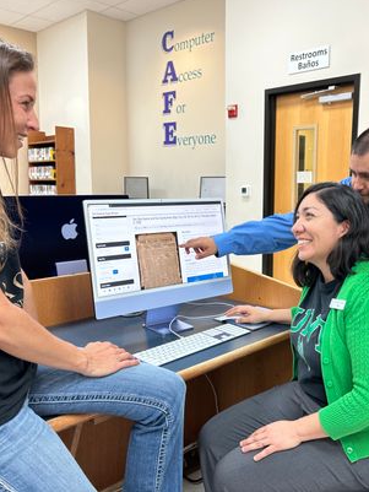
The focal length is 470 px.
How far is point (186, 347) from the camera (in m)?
1.452
